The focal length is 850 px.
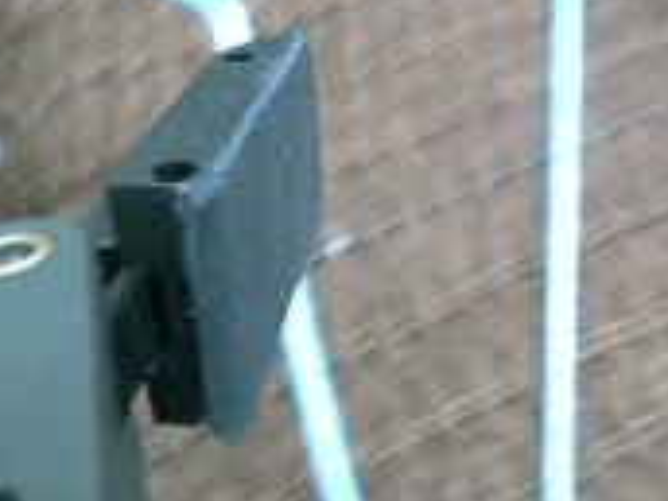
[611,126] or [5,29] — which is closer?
[611,126]

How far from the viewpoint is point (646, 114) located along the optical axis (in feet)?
0.77

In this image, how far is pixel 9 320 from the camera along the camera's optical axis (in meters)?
0.07

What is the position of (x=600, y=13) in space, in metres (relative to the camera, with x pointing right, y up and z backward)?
(0.082, 0.074, -0.248)

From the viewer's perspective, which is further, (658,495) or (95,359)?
(658,495)

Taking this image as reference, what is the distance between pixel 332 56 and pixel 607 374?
120 millimetres

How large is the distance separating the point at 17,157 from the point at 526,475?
158mm

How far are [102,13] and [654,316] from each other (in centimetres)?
18.1

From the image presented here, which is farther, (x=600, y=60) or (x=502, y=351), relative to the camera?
(x=600, y=60)

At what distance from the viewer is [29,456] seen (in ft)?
0.20

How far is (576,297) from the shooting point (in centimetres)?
22.0

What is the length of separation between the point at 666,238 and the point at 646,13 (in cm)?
7.6

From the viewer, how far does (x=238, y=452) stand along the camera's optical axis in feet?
0.71

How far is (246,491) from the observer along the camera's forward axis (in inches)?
8.37

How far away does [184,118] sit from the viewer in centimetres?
9.4

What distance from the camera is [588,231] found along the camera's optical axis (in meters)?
0.23

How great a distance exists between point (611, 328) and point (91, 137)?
0.15 metres

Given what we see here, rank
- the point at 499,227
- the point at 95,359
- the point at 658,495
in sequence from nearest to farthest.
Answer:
the point at 95,359 → the point at 658,495 → the point at 499,227

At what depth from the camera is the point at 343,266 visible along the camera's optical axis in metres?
0.23

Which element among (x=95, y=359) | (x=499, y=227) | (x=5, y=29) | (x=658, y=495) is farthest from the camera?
(x=5, y=29)

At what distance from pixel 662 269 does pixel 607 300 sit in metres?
0.02

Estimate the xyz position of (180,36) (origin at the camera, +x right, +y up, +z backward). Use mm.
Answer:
(-43, 63, -255)

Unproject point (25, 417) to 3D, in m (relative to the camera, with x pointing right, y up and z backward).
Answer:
(-0.020, -0.011, -0.063)
